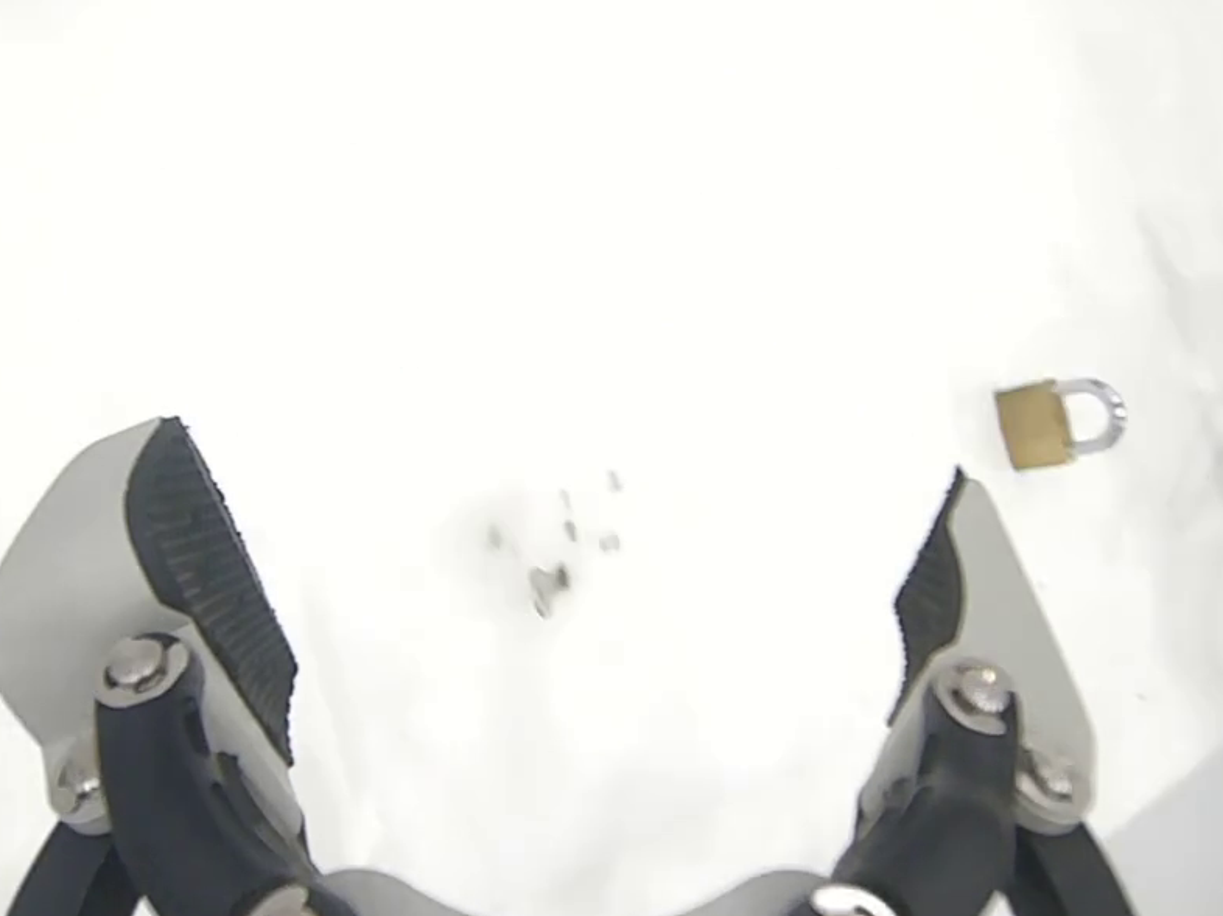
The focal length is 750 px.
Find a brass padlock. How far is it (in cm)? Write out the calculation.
Location: (1032, 416)
Endpoints: (1054, 381), (1073, 460)
Size in pixels = √((1073 - 1054)² + (460 - 381)²) = 81 px
Physical size ≈ 4.1 cm
Depth = focal length · physical size / size in pixels = 750 · 4.1 / 81 = 38.0 cm
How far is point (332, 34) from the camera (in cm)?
30.4
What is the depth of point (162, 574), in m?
0.095
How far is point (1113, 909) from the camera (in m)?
0.075
